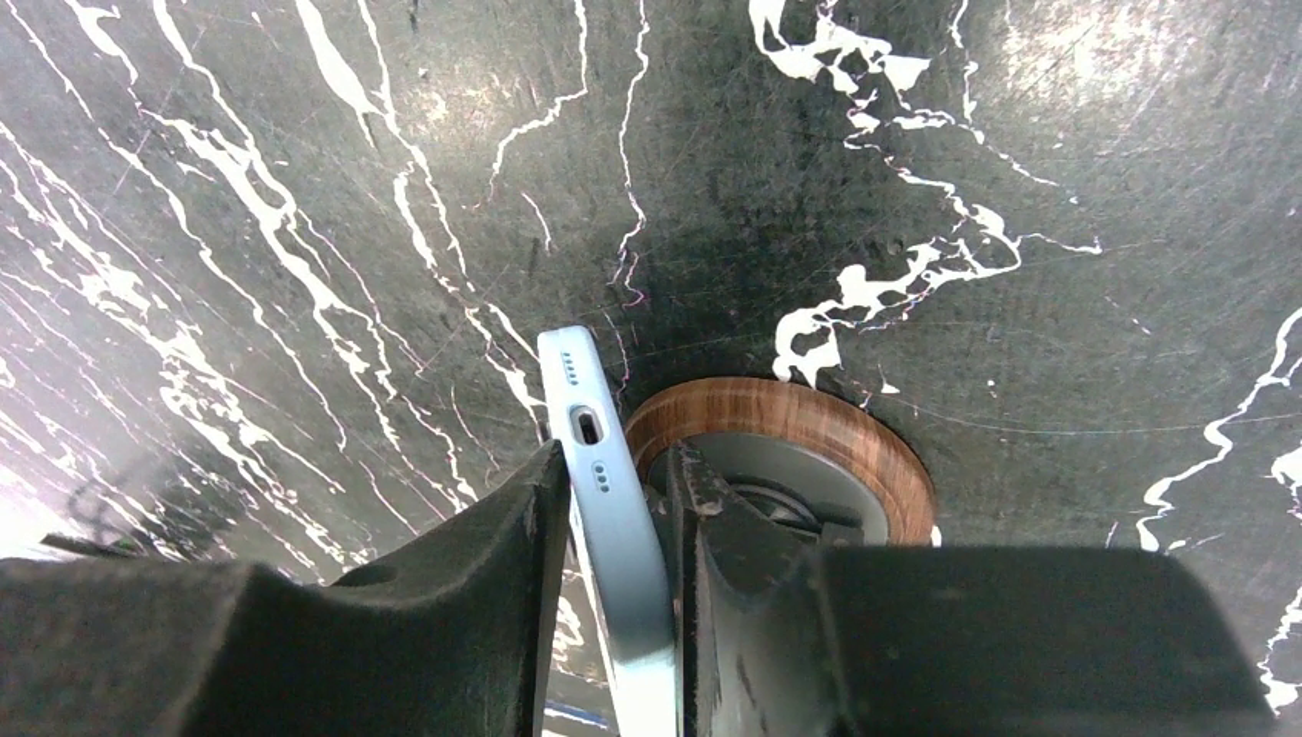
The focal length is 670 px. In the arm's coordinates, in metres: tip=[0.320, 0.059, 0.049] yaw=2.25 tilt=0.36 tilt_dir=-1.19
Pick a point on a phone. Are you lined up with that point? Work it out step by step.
Phone: at (616, 544)
Where the gripper would land: (669, 347)
Error right in the picture ≈ 0.011 m (measured parallel to the ground, though from here the point appears left of the landing spot)
Error up in the picture ≈ 0.012 m (measured parallel to the ground, though from here the point appears below the landing spot)
Picture right, in the arm's axes = (cos(yaw), sin(yaw)) = (cos(2.25), sin(2.25)) = (-0.628, 0.778)
Picture up, in the arm's axes = (-sin(yaw), cos(yaw)) = (-0.778, -0.628)
Move = error right × picture right + error up × picture up = 0.011 × (-0.628, 0.778) + 0.012 × (-0.778, -0.628) = (-0.016, 0.001) m
Goal = tip + move = (0.320, 0.059) + (-0.016, 0.001) = (0.304, 0.060) m
Distance to move = √((-0.016)² + 0.001²) = 0.016 m
Lined up (within 0.02 m)? 0.016 < 0.02, so yes
